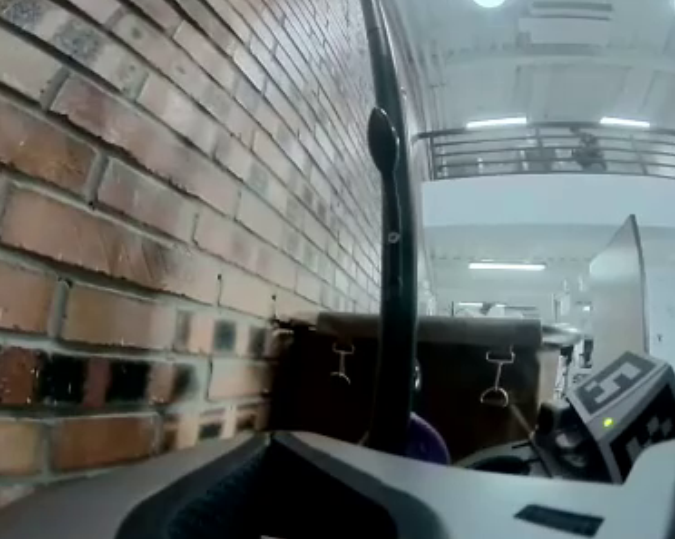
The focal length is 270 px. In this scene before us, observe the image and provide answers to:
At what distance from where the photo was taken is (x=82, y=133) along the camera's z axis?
16.7 cm

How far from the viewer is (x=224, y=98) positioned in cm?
34.1

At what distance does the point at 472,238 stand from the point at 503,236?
0.42 meters

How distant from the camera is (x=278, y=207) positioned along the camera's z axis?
46.4 cm

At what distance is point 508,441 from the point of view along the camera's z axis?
0.899ft

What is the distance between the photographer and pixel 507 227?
11.125ft

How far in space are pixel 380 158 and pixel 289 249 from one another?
0.34 m

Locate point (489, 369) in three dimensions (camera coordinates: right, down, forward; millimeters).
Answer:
(175, 107, 291)

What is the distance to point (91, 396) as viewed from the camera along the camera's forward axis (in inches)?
6.40

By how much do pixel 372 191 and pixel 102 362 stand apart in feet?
3.51

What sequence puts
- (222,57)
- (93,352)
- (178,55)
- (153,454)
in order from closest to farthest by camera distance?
1. (93,352)
2. (153,454)
3. (178,55)
4. (222,57)

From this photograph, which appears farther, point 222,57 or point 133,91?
point 222,57

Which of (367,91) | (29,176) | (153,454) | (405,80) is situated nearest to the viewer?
(29,176)

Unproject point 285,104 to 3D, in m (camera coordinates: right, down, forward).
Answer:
(-0.089, -0.328, 0.500)

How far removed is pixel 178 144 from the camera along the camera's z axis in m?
0.27

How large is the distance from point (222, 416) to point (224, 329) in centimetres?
12.4

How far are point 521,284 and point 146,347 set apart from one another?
17.976 ft

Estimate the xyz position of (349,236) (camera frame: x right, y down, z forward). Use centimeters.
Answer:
(3.6, -9.6, 81.7)

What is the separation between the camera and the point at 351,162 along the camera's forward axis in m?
0.86

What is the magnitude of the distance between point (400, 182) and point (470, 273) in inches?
191.86

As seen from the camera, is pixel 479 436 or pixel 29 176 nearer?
pixel 29 176

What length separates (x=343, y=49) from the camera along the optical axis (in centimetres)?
91.5

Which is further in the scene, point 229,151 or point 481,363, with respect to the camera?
point 229,151
